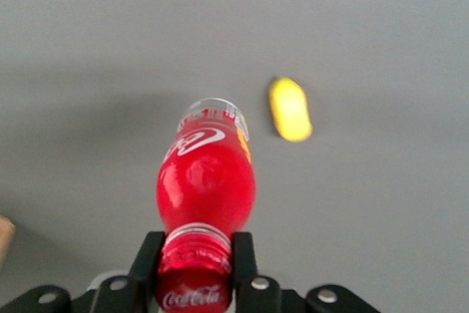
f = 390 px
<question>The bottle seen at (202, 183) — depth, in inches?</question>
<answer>Close to 6.7 in.</answer>
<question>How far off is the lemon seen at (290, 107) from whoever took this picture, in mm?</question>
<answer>Roughly 500 mm from the viewpoint.</answer>
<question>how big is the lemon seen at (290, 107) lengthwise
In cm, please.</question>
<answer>8.7 cm, roughly.</answer>
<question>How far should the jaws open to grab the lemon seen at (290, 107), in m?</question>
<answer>roughly 0.050 m</answer>
